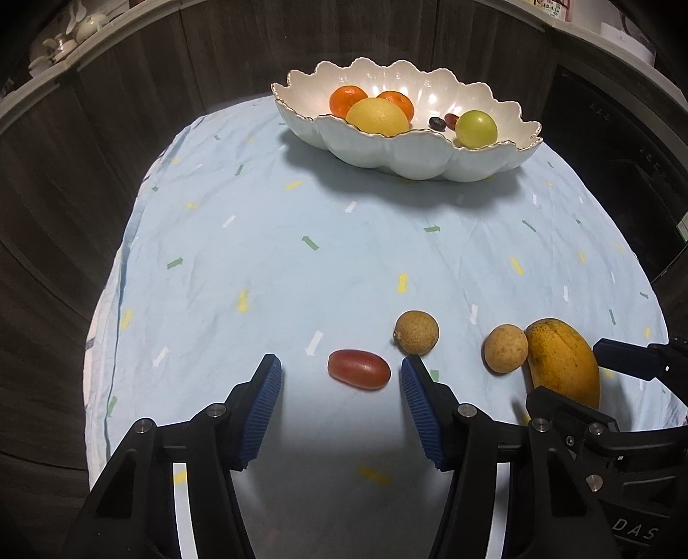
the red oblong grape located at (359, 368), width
1.8 cm
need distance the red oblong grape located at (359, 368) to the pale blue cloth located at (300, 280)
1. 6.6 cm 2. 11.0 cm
1.
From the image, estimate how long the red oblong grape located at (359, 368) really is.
3.1 cm
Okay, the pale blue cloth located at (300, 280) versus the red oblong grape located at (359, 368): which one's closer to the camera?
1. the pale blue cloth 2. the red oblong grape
2.
